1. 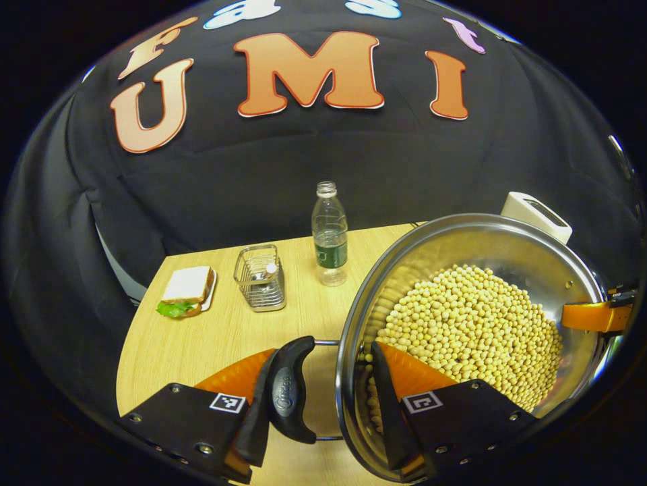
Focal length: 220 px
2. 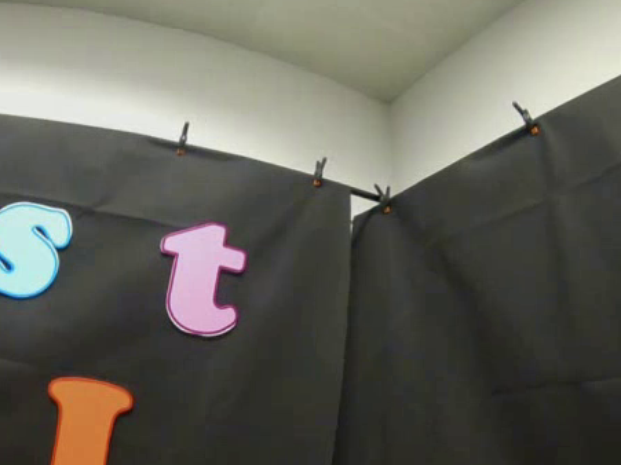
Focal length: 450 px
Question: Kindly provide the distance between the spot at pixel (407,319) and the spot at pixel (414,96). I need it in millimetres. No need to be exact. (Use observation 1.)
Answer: It comes to 535 mm.

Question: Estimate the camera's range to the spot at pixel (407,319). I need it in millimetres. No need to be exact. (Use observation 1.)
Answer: 159 mm or so.

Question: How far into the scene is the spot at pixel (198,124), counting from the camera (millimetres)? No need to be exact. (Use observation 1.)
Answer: The spot at pixel (198,124) sits about 351 mm away.

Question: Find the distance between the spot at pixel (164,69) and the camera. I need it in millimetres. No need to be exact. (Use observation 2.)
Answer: Its depth is about 1970 mm.

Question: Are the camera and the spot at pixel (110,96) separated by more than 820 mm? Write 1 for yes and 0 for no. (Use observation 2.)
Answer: 1

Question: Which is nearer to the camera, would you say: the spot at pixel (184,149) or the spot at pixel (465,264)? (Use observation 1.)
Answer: Pretty sure it's the spot at pixel (465,264).

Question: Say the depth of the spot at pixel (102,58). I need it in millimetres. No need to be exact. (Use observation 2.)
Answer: I'd say 1825 mm.

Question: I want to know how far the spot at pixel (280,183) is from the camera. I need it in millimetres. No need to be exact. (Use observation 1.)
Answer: The depth is 503 mm.

